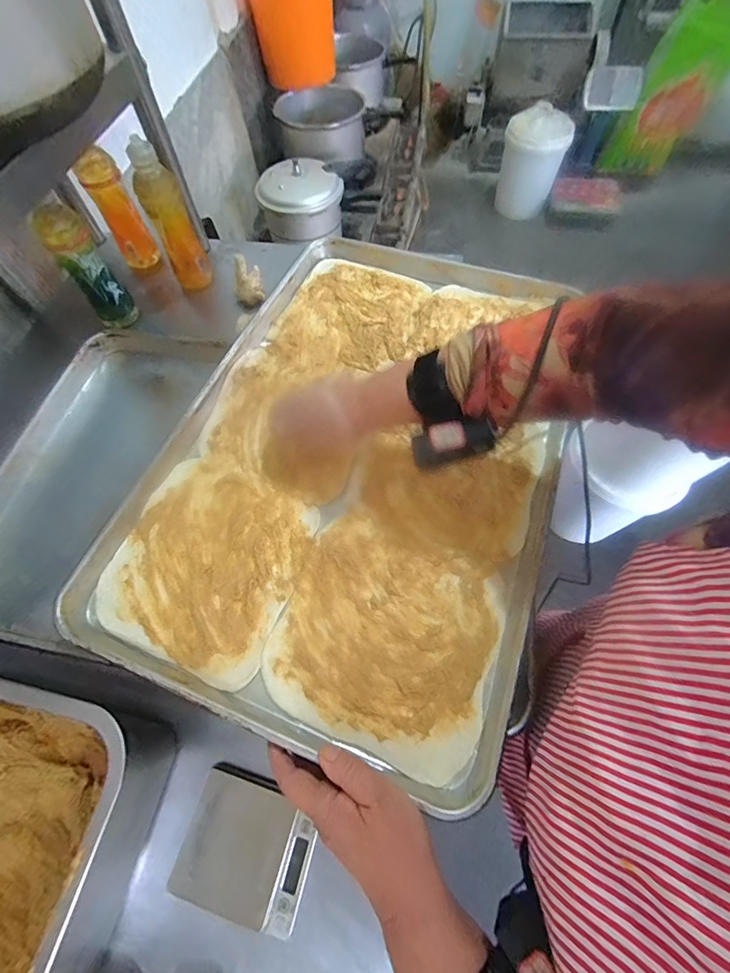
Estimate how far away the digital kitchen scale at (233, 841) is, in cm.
39.7
